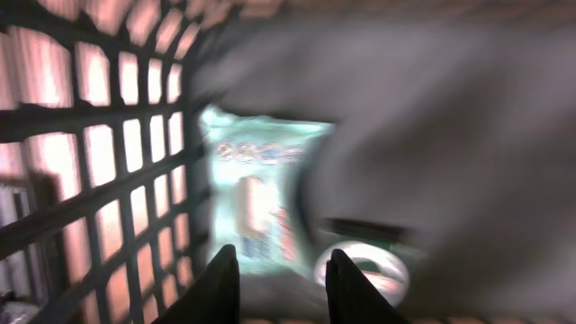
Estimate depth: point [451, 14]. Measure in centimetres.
around 20.4 centimetres
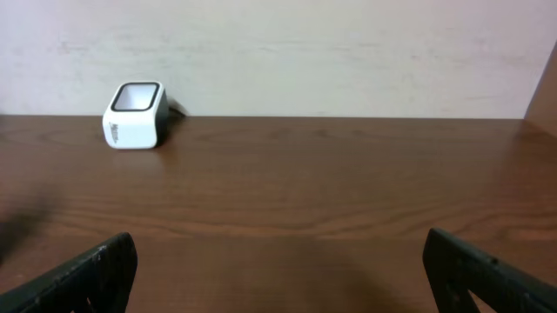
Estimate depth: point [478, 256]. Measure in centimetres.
around 7.3 centimetres
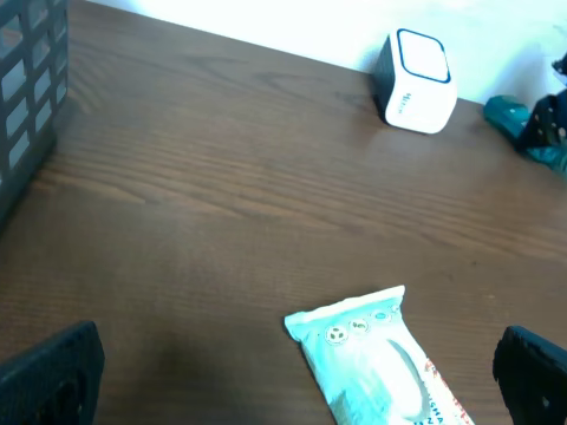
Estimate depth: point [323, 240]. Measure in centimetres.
around 31.3 centimetres
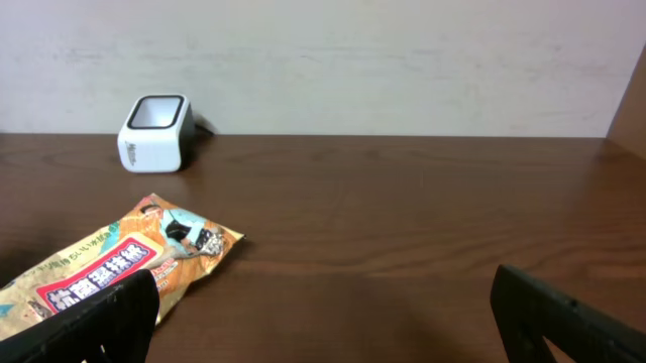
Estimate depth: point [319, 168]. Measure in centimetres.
around 49.0 centimetres
